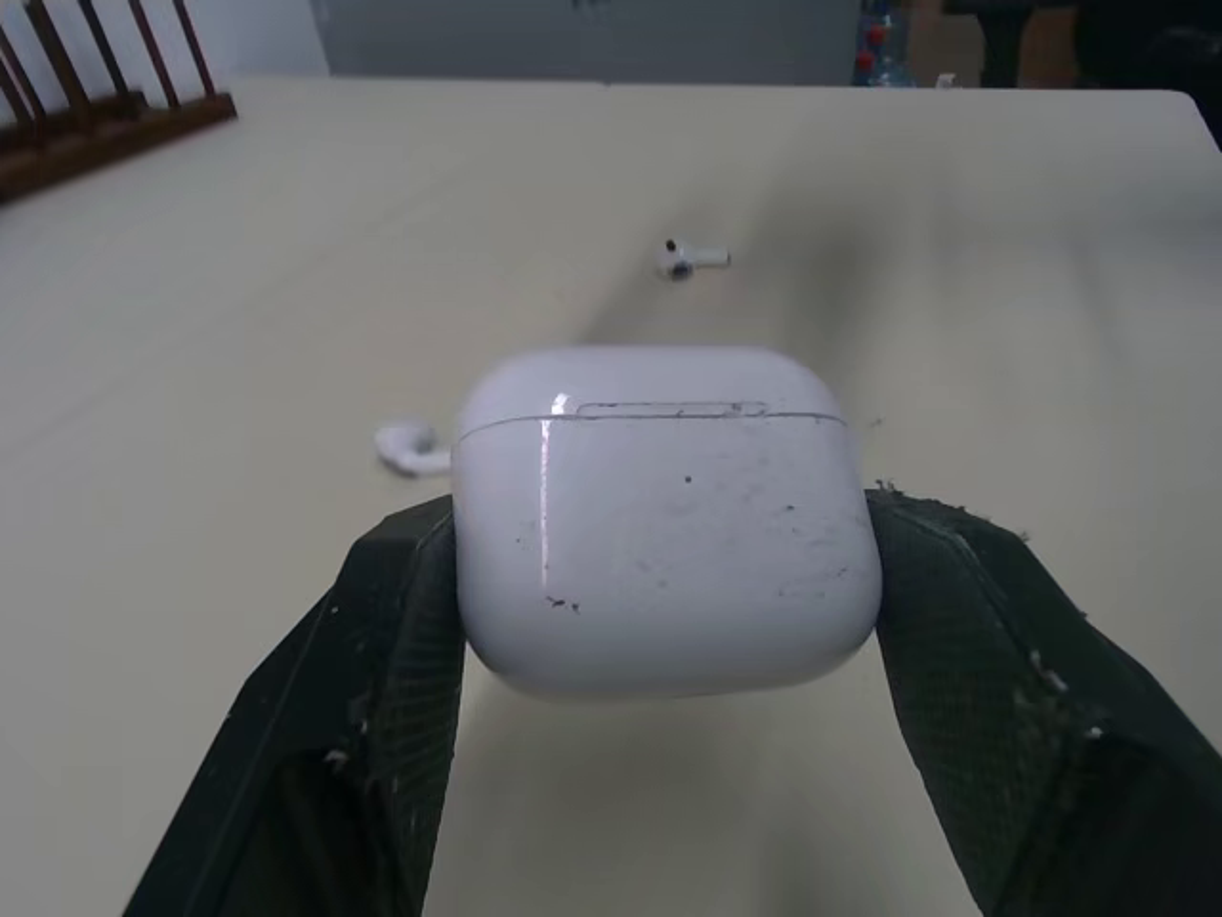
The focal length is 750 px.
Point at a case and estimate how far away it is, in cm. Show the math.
Position in the image: (659, 520)
Endpoints: (456, 531), (866, 509)
Apparent size = sqrt((866 - 456)**2 + (531 - 509)**2) = 411 px
Real size ~ 4.7 cm
Depth = focal length * real size / apparent size = 750 * 4.7 / 411 = 8.6 cm
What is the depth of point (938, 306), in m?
0.235
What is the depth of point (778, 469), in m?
0.085
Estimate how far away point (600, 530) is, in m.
0.080
